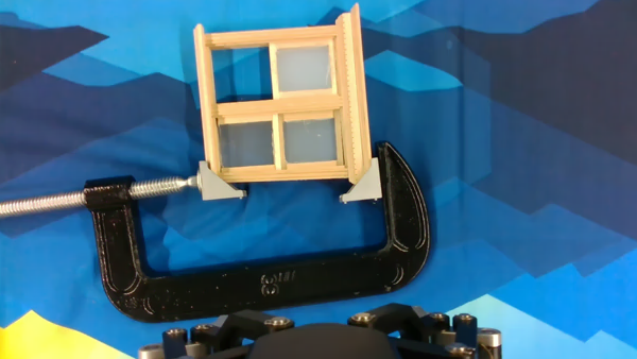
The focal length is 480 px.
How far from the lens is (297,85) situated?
1.430 feet

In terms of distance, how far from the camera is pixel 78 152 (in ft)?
1.452

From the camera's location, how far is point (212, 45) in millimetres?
435

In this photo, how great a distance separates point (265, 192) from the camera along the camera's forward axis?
44.4cm

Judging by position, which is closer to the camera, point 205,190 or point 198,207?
point 205,190

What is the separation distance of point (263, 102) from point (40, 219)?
23.0 centimetres

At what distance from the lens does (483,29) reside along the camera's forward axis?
44.3cm

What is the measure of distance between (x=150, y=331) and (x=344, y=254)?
0.193 metres

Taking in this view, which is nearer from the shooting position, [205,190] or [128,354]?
[205,190]

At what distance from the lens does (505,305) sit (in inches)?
17.57

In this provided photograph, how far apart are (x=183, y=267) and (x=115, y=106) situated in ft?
0.521

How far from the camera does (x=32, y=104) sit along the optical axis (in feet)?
1.451

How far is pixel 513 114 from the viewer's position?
444 millimetres

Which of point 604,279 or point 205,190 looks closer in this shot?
point 205,190

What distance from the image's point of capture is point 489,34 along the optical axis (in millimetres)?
443

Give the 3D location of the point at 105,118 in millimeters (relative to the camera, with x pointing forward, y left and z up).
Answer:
(442, 194, 56)

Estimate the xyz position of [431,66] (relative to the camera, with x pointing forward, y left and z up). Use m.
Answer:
(0.443, -0.104, 0.104)

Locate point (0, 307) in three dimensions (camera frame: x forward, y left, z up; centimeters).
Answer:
(44.5, 29.3, -11.8)

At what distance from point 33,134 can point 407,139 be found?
13.45 inches

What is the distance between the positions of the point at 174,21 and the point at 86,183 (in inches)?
6.46

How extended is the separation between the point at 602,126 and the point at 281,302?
339mm
